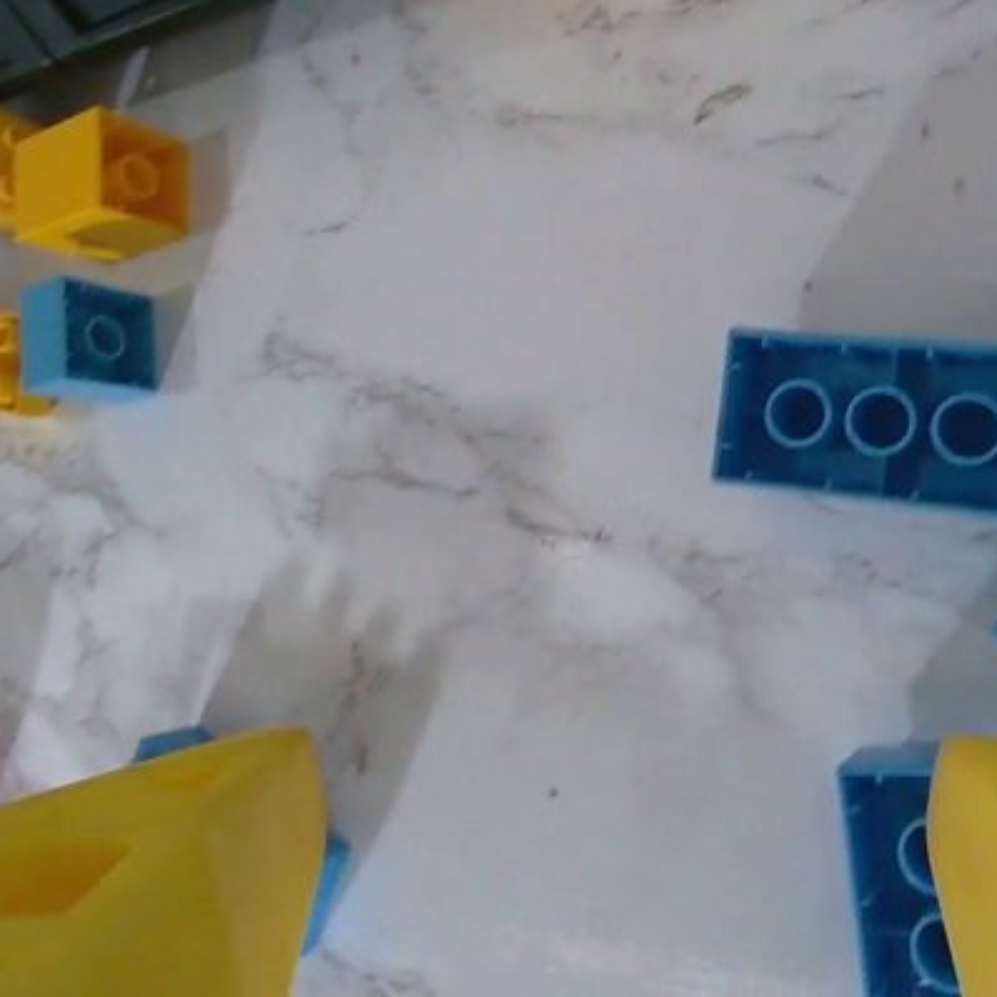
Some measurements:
Operator: If only the left half of the picture were kept, would the yellow lego seen at column 101, row 181 be cropped out?
Robot: No
Operator: Which side should I shove the yellow lego seen at column 101, row 181 from, left or right, so it slides out of the frame across the closer side edge?
Robot: Right
